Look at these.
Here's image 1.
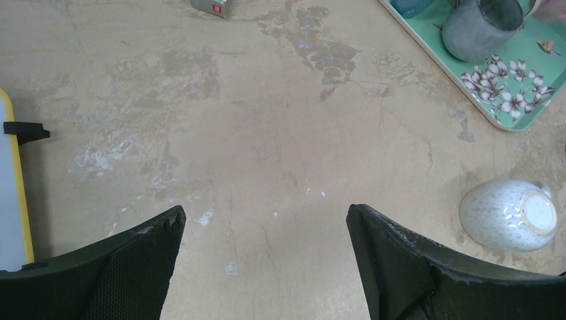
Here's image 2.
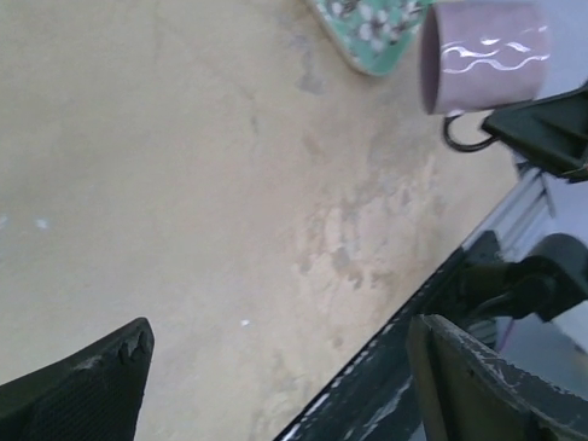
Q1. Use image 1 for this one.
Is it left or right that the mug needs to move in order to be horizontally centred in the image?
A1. left

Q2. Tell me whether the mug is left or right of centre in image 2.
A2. right

